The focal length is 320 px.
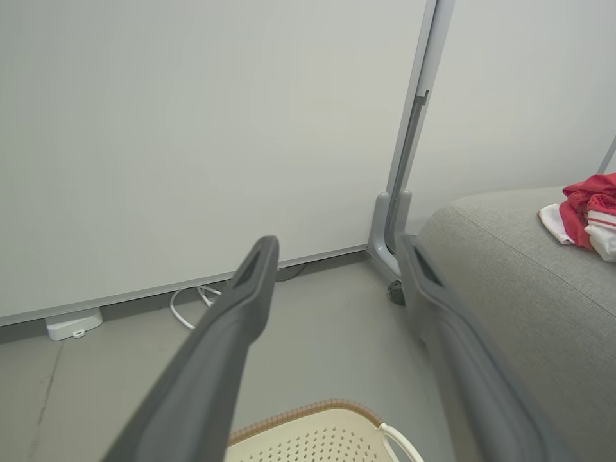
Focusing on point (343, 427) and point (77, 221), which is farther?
point (77, 221)

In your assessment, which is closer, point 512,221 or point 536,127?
point 512,221

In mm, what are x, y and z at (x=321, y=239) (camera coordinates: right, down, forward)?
(38, 22, 816)

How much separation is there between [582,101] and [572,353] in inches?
39.98

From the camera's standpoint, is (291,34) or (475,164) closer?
(291,34)

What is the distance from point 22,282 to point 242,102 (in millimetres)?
504

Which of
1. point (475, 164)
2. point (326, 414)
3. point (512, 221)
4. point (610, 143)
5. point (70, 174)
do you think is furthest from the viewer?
point (610, 143)

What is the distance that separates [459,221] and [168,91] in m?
0.538

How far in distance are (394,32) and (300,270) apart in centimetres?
62.2

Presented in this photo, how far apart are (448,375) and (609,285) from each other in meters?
0.451

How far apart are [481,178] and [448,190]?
0.434 ft

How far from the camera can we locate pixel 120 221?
605mm

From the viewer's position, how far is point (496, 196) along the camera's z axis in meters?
0.572

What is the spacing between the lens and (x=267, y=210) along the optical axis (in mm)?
710

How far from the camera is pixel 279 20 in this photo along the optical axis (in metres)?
0.526

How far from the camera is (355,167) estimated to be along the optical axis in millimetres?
738

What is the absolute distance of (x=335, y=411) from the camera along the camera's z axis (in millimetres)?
416

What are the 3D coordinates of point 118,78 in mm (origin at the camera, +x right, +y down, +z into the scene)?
(-286, -232, 493)

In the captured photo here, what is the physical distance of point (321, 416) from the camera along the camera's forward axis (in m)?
0.417

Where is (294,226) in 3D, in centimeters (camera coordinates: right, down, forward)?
(-3.1, -1.1, 76.1)

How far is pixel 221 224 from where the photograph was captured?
0.685 meters

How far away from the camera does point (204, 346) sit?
0.230 feet

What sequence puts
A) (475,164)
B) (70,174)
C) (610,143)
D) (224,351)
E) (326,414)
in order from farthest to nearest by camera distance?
1. (610,143)
2. (475,164)
3. (70,174)
4. (326,414)
5. (224,351)
